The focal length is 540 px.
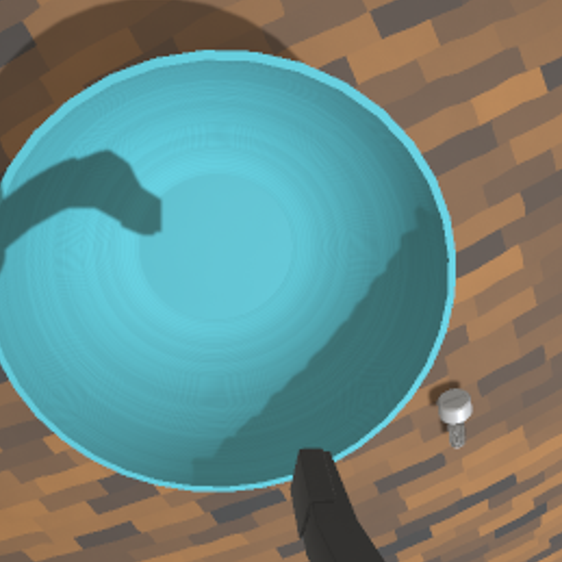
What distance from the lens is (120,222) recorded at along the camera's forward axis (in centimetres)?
22.6

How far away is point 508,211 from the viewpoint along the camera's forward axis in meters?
0.257

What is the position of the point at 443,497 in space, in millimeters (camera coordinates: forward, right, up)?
(331, 112, -141)

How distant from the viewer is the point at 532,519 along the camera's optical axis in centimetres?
35.9

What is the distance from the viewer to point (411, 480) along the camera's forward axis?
31.9cm

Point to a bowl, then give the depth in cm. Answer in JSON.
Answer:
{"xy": [218, 270], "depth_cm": 24.4}

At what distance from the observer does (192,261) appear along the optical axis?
9.47 inches

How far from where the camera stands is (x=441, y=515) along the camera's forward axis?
33.8cm

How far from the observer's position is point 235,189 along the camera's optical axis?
231 mm

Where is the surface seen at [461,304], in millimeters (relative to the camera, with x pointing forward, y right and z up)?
(274, 95, -12)

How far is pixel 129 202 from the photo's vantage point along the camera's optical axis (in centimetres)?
22.4

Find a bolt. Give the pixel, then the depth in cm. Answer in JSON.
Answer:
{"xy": [454, 413], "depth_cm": 27.8}
